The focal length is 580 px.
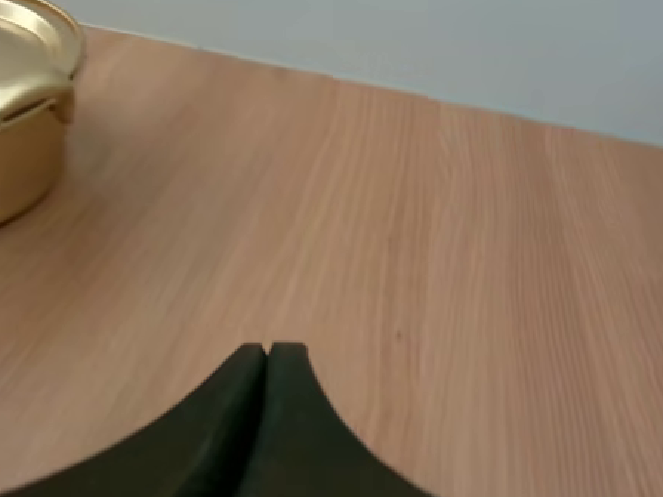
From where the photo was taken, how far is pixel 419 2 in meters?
0.413

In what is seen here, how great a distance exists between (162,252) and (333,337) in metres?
0.099

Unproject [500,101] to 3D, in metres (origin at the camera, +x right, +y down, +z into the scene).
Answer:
(0.136, -0.119, 0.454)

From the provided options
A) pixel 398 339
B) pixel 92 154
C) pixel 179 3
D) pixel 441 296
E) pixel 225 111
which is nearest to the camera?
pixel 398 339

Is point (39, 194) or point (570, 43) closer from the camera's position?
point (39, 194)

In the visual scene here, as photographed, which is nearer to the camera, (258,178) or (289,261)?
(289,261)

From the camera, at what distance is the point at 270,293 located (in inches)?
11.20

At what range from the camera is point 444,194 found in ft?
1.200

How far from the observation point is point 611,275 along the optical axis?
1.089 feet

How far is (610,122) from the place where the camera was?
17.67 inches

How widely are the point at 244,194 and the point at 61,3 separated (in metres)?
0.276

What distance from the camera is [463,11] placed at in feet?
1.349

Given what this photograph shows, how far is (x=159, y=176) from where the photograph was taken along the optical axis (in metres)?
0.338

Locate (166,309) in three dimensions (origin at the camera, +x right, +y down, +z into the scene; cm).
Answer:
(-7.6, 2.8, 26.8)

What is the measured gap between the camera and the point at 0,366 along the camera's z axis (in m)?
0.235

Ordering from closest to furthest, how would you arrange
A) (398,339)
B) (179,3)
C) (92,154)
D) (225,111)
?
(398,339), (92,154), (225,111), (179,3)

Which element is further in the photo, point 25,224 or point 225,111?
point 225,111

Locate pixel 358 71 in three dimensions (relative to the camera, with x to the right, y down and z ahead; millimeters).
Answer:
(22, -144, 459)

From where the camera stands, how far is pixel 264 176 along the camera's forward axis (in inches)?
13.89

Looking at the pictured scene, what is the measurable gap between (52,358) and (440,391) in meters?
0.166

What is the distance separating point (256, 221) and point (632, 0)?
30.5cm

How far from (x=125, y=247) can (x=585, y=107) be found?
0.359m

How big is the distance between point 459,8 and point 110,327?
0.326m
